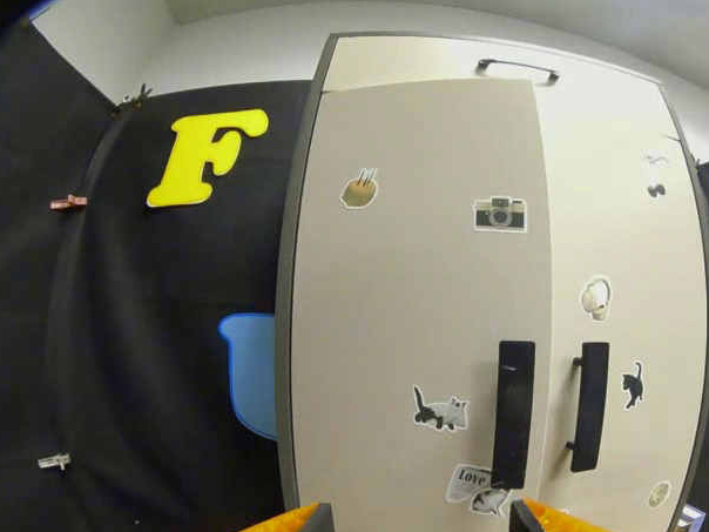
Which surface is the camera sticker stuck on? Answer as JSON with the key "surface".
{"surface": "cabinet door"}
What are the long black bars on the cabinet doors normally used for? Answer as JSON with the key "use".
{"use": "pulling the doors open and shut"}
What distance is the shoe cabinet at (424,352) from the camera at?
Depth: 13.3 inches.
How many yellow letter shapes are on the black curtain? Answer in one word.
One
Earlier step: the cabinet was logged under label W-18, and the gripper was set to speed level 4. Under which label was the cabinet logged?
Label W-18
